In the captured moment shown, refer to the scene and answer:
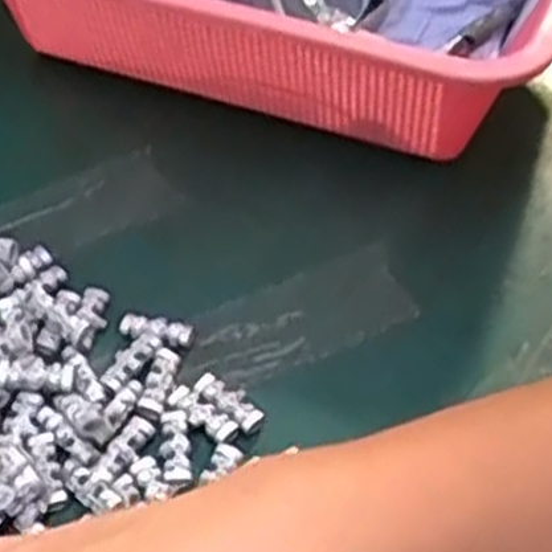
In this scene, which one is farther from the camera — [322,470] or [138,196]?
[138,196]

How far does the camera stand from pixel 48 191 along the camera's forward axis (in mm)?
478

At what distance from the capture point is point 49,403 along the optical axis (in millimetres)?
391

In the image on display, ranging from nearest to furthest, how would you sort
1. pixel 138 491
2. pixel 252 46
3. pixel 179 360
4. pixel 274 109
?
pixel 138 491
pixel 179 360
pixel 252 46
pixel 274 109

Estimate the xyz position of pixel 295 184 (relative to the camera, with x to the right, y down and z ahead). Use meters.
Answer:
(0.009, -0.044, 0.492)

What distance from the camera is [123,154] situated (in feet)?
1.630

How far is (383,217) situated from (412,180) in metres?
0.032

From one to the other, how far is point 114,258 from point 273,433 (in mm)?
111

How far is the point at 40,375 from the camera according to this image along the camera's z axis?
388 mm

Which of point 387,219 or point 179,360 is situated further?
point 387,219

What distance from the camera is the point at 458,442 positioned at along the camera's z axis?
307 millimetres

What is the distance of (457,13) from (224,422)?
27.7 cm

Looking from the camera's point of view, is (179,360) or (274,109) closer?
(179,360)

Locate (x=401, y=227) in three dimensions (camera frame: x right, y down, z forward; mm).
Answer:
(57, -22, 467)

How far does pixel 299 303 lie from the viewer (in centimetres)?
43.8

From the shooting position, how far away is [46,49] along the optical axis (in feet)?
1.724

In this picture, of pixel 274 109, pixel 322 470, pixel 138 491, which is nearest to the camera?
pixel 322 470

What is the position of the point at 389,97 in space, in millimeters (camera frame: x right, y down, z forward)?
(50, -79, 450)

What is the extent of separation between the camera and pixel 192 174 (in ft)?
1.614

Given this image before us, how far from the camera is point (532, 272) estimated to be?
456mm

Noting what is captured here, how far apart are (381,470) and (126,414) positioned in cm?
12.9

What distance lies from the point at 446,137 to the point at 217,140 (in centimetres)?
11.4

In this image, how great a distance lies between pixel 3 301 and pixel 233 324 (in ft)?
0.319
